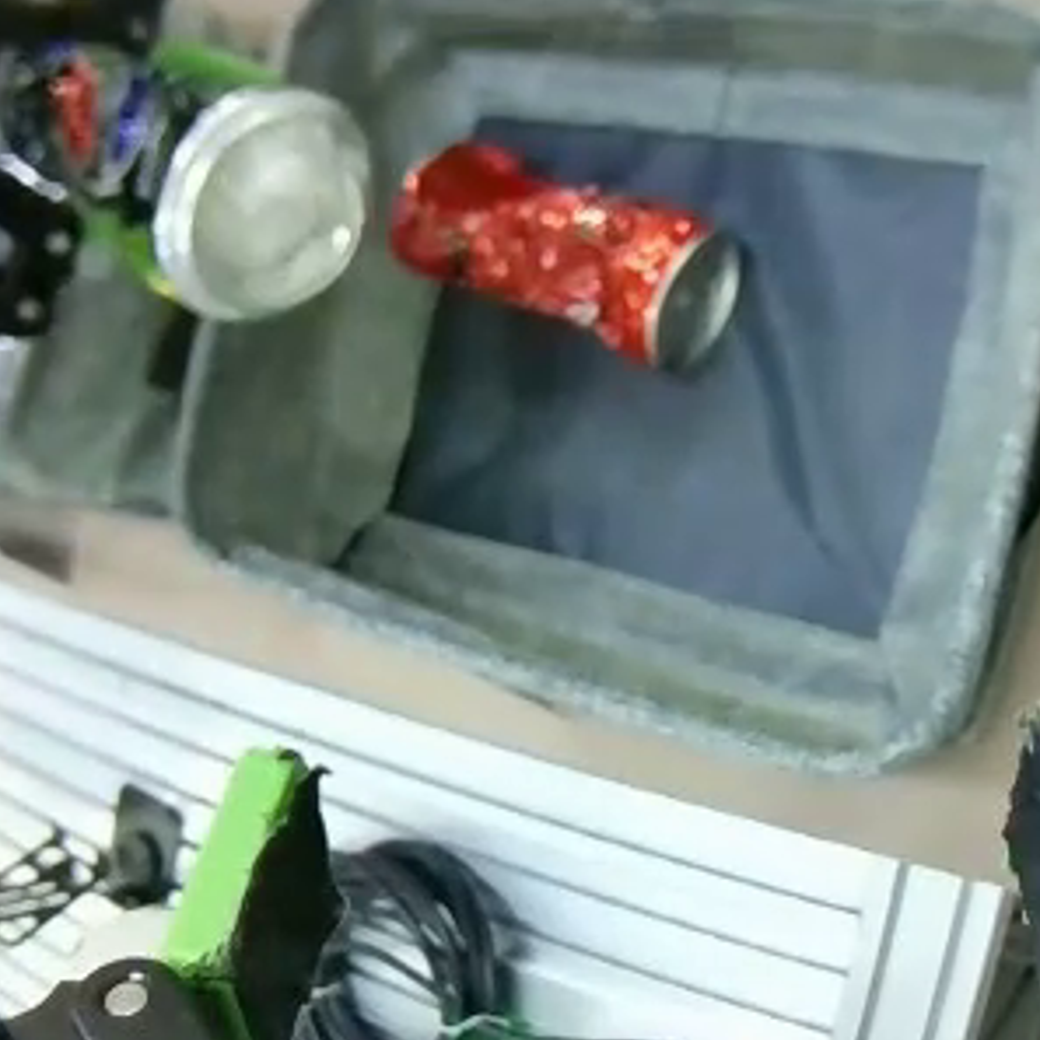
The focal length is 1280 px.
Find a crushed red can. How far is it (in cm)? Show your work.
Location: (625, 271)
Endpoints: (540, 314), (590, 190)
Apparent size = √((590 − 540)² + (314 − 190)²) = 134 px
Physical size ≈ 4.5 cm
Depth = focal length × physical size / apparent size = 1280 × 4.5 / 134 = 43.0 cm
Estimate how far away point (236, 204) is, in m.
0.279
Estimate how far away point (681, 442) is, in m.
0.441
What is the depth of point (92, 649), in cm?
76.2
